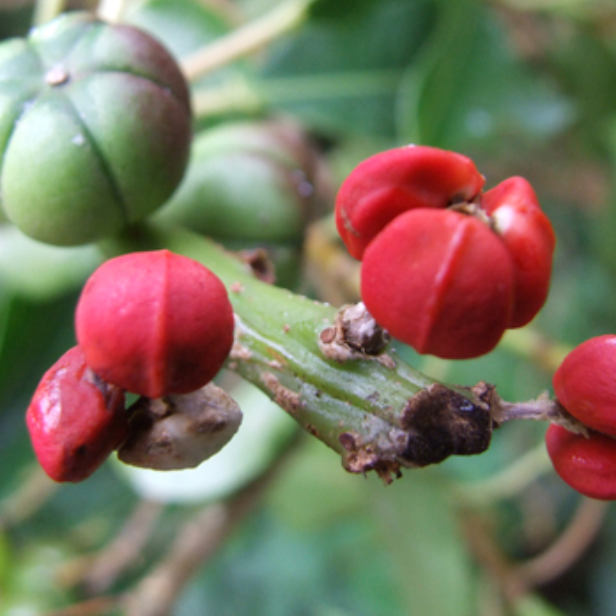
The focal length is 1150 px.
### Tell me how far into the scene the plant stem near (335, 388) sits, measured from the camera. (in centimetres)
6.9

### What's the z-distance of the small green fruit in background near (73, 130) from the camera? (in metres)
0.084

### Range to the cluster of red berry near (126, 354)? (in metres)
0.066

